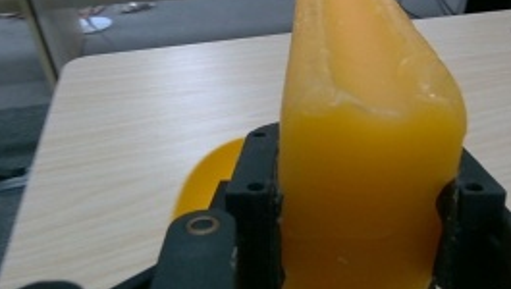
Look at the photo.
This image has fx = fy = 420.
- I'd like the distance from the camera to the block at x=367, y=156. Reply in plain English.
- The block at x=367, y=156 lies at roughly 6.9 cm from the camera.
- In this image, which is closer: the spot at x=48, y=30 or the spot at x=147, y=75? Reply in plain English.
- In this photo, of the spot at x=48, y=30 and the spot at x=147, y=75, the one closer to the camera is the spot at x=147, y=75.
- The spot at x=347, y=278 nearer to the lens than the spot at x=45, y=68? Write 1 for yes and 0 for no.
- 1
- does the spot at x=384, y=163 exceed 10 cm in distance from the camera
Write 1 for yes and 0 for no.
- 0
